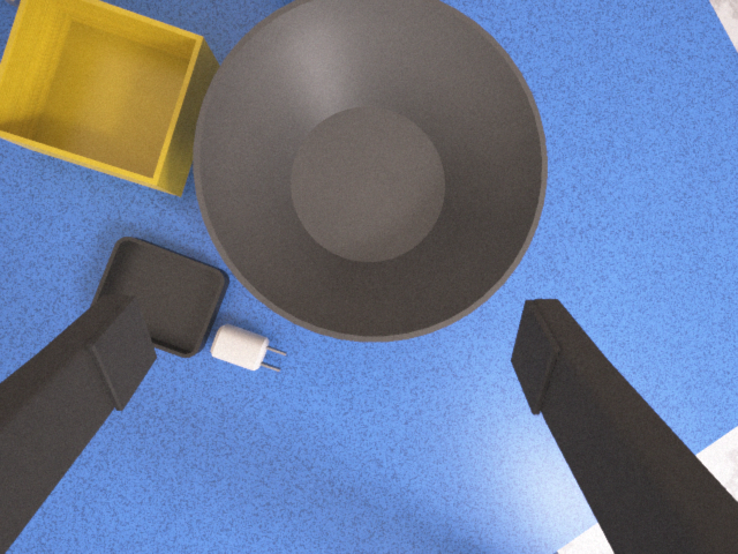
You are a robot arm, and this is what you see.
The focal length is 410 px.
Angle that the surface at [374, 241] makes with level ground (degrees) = 0
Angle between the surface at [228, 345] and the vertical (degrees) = 89
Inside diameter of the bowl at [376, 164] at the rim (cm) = 21.6
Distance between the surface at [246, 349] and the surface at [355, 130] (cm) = 18.2
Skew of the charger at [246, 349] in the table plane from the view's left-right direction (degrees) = 21
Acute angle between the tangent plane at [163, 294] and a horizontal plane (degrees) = 0
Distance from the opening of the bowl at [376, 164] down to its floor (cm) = 5.9
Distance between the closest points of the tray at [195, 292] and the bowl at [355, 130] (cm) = 4.0
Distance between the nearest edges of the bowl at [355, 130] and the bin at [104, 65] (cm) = 2.7
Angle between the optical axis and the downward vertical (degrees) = 4
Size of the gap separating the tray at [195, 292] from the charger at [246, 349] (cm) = 0.9
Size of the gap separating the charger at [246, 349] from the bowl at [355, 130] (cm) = 4.8
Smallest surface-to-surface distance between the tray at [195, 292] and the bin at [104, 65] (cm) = 3.8
